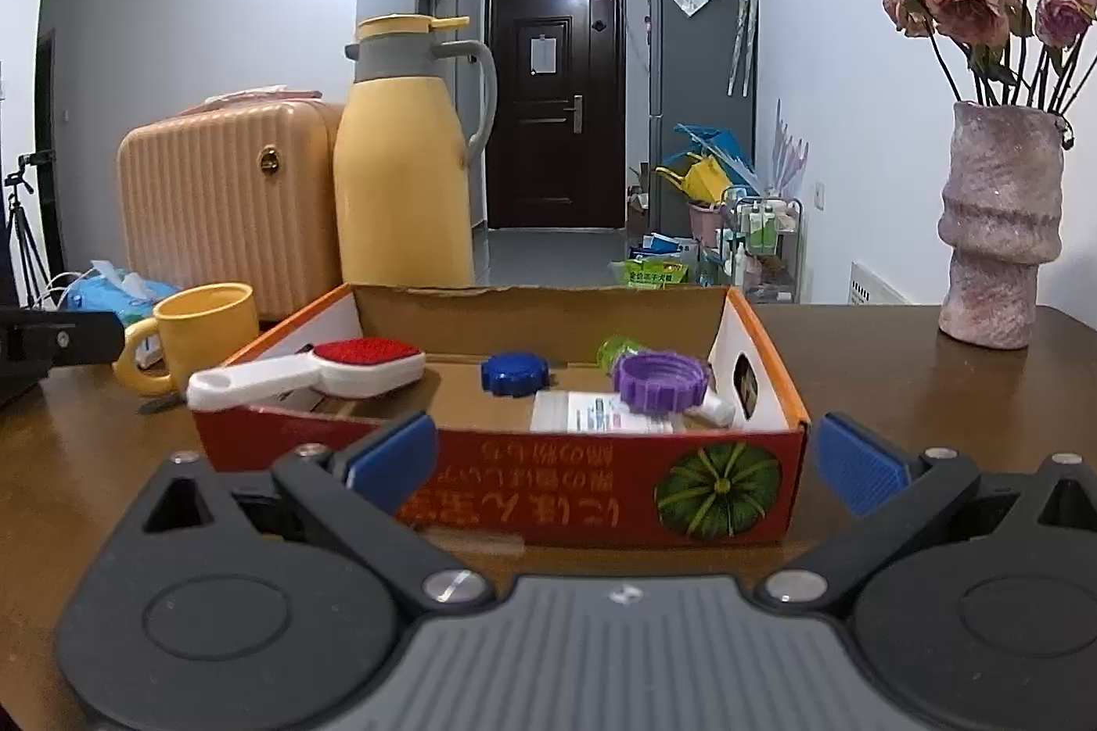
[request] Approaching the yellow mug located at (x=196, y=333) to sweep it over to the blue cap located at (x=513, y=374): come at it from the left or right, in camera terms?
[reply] left
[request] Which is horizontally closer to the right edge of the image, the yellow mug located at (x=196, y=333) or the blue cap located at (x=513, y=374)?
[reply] the blue cap
